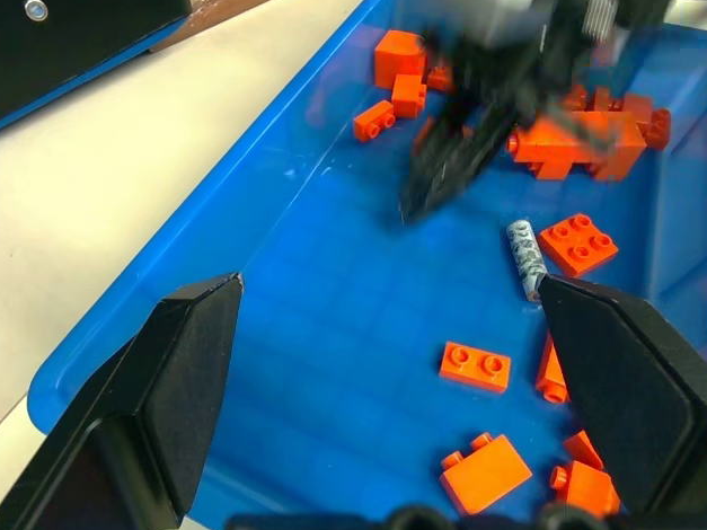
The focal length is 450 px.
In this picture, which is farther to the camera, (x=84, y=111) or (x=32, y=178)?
(x=84, y=111)

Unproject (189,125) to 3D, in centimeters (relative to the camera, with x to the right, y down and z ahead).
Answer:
(-11.3, -9.7, 30.9)

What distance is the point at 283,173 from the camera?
24.5 cm

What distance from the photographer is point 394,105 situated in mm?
295

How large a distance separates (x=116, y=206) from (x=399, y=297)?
0.18 metres

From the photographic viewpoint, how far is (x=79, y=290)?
233 mm

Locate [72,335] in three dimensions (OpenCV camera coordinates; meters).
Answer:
(-0.098, 0.025, 0.155)

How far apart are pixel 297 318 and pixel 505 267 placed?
111 millimetres

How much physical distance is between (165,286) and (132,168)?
140mm

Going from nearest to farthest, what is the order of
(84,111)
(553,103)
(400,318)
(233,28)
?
1. (553,103)
2. (400,318)
3. (84,111)
4. (233,28)

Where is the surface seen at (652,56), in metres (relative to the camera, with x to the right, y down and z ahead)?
(0.190, -0.133, 0.279)

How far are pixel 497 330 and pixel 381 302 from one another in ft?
0.19

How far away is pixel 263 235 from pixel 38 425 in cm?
13.5

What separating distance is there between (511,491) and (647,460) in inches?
4.59

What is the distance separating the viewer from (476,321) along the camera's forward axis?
8.51 inches

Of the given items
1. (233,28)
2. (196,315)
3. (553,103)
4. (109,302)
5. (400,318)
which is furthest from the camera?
(233,28)

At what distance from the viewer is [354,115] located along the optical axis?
0.30 meters

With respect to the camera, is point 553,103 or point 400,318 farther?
point 400,318

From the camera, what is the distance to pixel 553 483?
0.548 ft

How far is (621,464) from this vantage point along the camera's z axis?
7.1 centimetres

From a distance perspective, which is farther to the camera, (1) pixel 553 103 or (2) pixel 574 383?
(1) pixel 553 103

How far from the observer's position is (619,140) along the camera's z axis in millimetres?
246

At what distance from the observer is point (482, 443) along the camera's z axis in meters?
0.17
